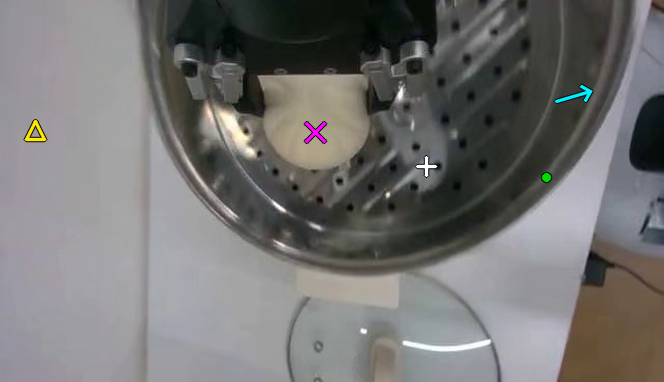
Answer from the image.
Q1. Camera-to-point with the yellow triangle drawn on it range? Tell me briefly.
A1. Looks like 376 mm.

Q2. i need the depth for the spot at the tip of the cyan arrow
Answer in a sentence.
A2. I'd say 186 mm.

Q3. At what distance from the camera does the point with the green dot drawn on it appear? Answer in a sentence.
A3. The depth is 194 mm.

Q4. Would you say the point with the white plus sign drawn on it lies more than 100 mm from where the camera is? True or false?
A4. true

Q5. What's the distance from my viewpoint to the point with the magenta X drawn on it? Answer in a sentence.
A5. It's 230 mm away.

